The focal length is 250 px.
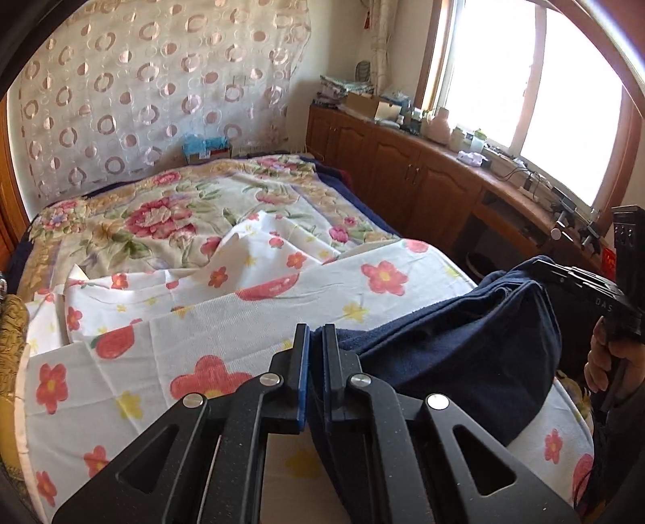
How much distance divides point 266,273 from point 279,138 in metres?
1.65

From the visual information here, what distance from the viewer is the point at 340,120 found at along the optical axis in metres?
1.52

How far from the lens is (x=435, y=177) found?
3.646 feet

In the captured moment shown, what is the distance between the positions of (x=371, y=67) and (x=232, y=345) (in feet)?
6.95

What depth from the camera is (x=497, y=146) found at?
3.496 ft

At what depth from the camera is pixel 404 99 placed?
1.35 m

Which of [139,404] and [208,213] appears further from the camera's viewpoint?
[208,213]

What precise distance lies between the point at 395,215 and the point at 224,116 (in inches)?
53.31

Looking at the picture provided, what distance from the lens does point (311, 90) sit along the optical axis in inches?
62.99

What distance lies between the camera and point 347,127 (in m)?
1.49

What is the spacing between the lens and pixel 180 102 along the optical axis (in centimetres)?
119.0

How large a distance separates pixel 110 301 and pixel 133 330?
1.170 ft

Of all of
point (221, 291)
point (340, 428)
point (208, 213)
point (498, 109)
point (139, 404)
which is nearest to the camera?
point (340, 428)

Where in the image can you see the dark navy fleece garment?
[464, 343]

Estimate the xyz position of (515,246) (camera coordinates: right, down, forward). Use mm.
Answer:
(888, -113, 847)

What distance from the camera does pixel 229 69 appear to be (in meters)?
1.19

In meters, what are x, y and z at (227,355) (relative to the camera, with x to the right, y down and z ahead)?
(-0.070, 0.066, 0.180)

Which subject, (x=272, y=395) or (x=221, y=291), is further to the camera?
(x=221, y=291)
